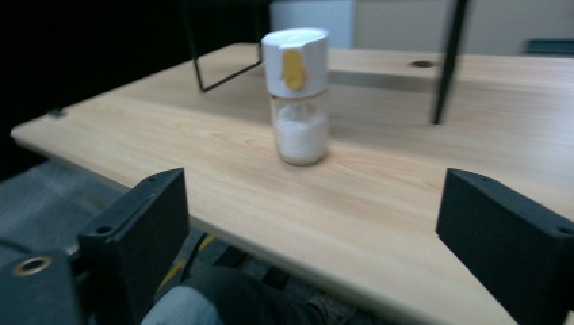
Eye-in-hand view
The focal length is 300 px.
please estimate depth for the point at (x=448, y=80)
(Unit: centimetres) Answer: 38.7 centimetres
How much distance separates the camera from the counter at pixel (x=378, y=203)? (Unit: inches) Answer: 11.9 inches
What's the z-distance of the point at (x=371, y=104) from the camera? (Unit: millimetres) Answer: 508 millimetres
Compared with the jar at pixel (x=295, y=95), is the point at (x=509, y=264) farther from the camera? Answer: nope
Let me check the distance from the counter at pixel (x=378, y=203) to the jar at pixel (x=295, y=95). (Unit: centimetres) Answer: 14.1 centimetres
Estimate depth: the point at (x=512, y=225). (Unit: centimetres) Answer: 6.9 centimetres
